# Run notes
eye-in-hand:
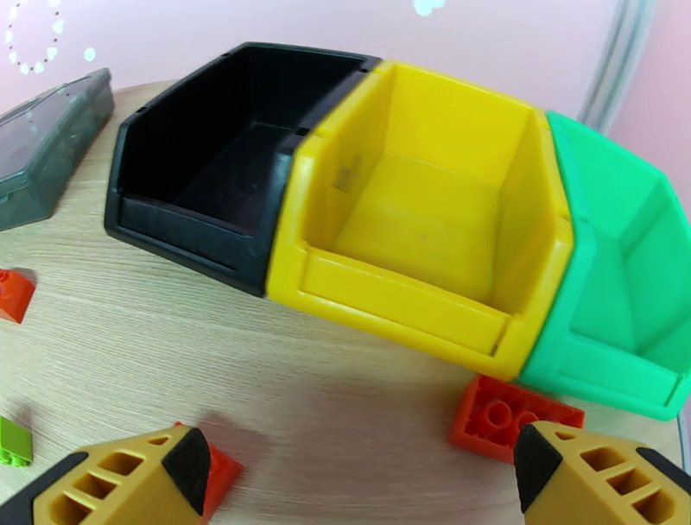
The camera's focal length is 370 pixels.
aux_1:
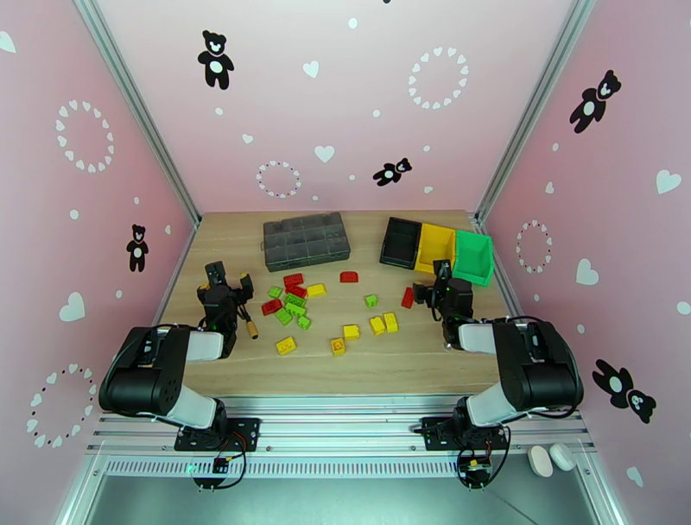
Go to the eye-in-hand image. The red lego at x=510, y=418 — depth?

141 millimetres.

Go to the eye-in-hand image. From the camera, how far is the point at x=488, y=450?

138 millimetres.

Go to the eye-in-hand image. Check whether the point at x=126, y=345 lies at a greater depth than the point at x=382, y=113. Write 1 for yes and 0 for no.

0

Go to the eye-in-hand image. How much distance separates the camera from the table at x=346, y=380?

172 millimetres.

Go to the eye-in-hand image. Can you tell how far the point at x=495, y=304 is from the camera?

190 millimetres.

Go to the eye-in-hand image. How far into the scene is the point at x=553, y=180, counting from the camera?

158 millimetres.

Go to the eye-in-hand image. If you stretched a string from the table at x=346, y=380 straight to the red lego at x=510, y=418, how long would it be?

80 millimetres.

